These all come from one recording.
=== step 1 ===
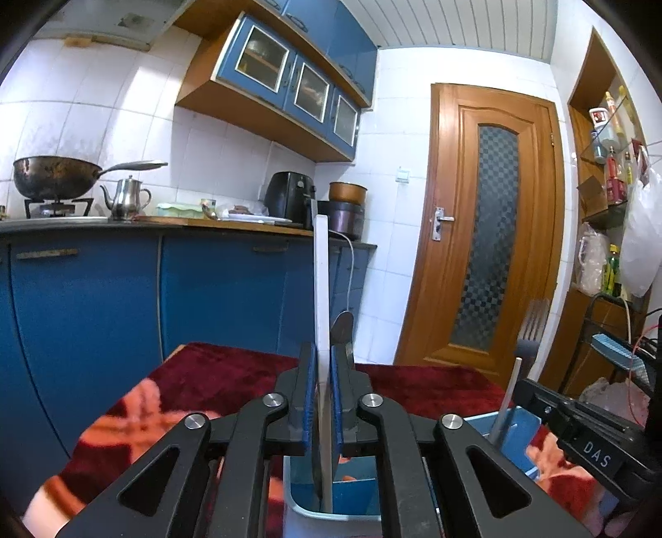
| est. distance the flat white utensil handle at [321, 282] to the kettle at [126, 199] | 0.935 m |
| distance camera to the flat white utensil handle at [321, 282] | 0.134 m |
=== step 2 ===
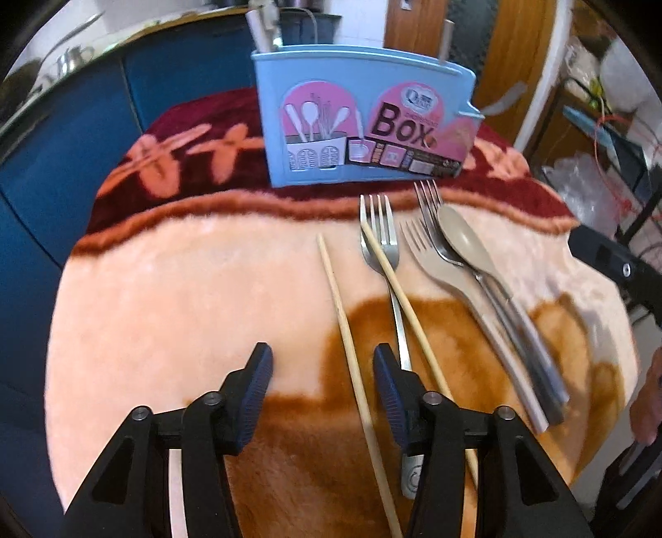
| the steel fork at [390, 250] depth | 0.156 m |
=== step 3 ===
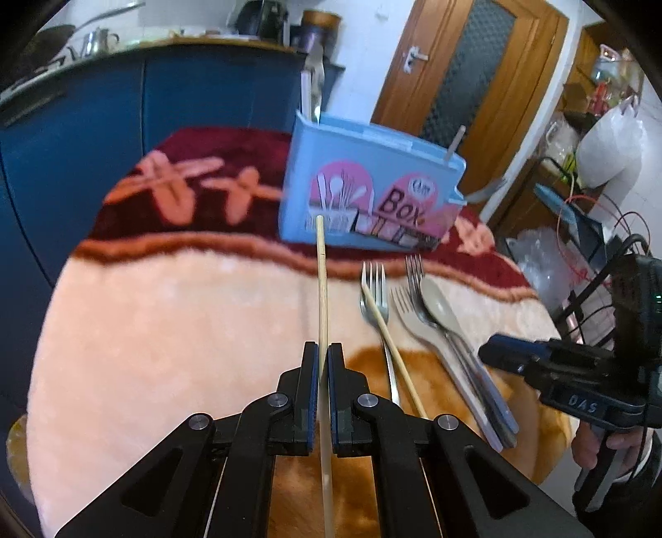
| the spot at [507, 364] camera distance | 0.142 m |
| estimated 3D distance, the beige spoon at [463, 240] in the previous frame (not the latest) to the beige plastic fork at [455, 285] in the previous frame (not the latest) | 0.036 m |
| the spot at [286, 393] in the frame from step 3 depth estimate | 0.081 m |
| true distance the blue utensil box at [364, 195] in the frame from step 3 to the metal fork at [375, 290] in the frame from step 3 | 0.080 m |
